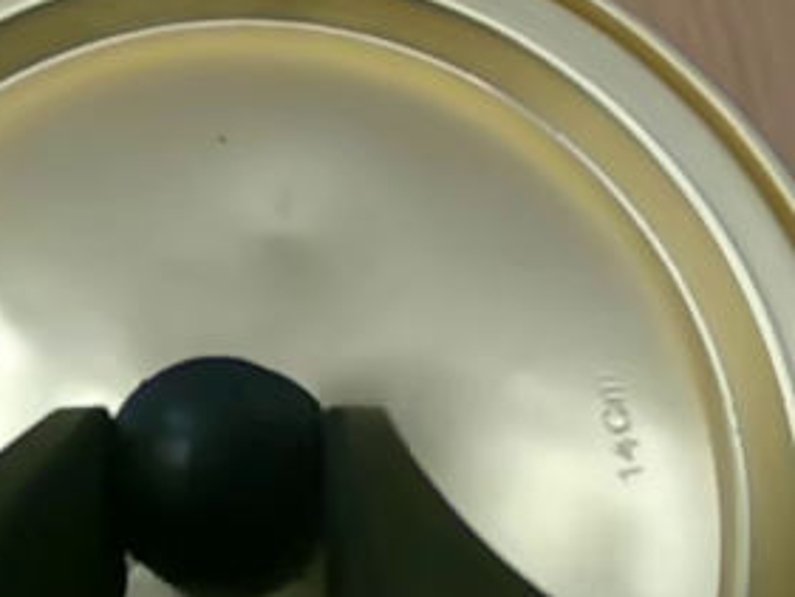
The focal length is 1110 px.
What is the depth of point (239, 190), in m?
0.147
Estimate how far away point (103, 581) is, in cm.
11.8
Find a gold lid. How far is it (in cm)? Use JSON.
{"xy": [267, 179], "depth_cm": 14.8}
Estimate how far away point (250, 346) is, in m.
0.141
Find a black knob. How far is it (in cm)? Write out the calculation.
Position in the image: (219, 493)
Edges: (217, 357), (217, 595)
Apparent size = 595 - 357 = 238 px
Real size ≈ 2.5 cm
Depth = focal length × real size / apparent size = 1110 × 2.5 / 238 = 11.7 cm
